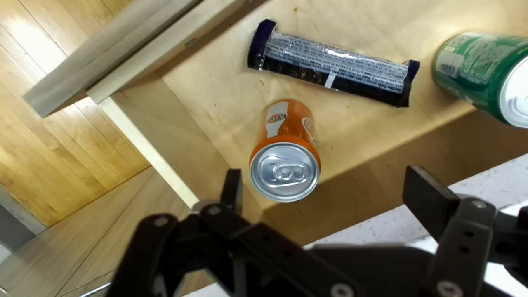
A gripper closing on the orange soda can needs an opening of about 0.05m.
